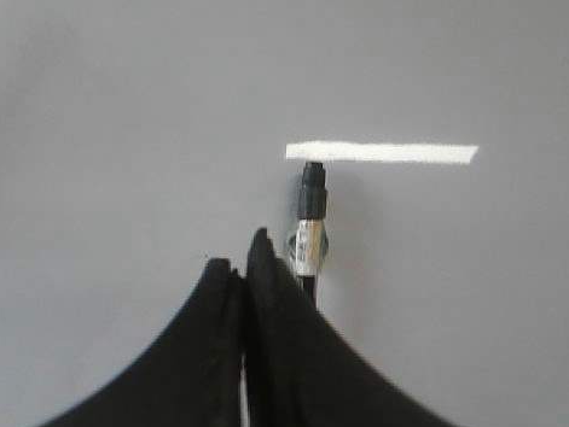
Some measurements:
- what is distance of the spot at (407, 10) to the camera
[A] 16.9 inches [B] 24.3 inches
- [A]
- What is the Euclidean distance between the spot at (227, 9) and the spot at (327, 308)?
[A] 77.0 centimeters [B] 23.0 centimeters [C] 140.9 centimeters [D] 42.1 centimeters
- [B]
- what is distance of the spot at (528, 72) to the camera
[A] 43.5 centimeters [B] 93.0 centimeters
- [A]
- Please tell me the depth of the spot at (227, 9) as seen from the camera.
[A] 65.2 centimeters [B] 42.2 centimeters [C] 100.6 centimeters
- [B]
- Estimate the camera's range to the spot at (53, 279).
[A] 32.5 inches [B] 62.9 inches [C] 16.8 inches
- [C]
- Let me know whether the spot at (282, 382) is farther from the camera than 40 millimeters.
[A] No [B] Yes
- [B]
